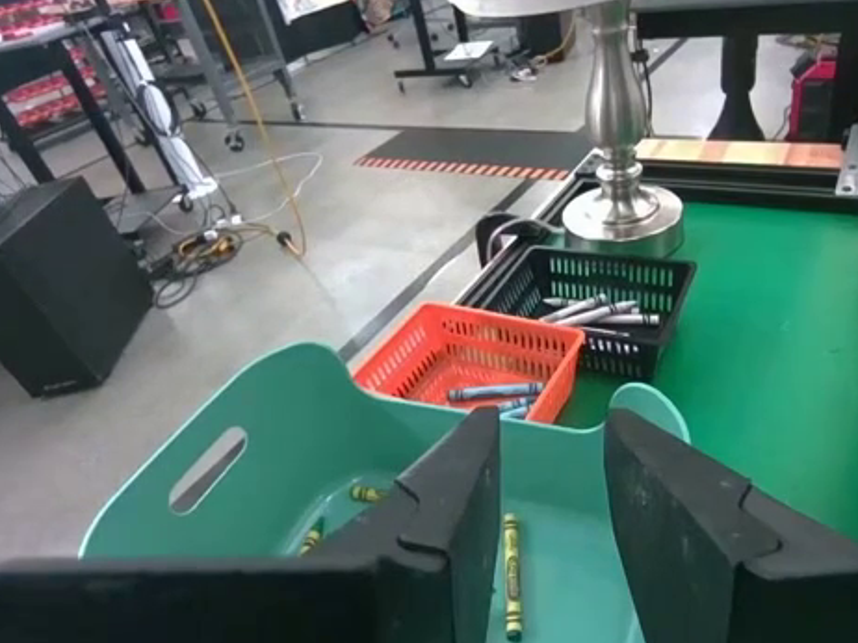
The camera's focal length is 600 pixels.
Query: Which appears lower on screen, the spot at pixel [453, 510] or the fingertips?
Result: the spot at pixel [453, 510]
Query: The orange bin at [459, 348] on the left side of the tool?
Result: yes
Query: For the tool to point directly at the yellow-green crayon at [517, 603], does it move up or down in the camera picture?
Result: down
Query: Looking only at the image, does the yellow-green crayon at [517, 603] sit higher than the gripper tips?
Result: no
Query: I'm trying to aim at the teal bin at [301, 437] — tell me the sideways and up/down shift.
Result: left: 5.7 inches, down: 6.0 inches
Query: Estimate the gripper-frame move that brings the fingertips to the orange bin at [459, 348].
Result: left: 1.8 inches, down: 5.4 inches, forward: 15.3 inches
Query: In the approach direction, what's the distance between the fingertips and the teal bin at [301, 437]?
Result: 10.3 inches
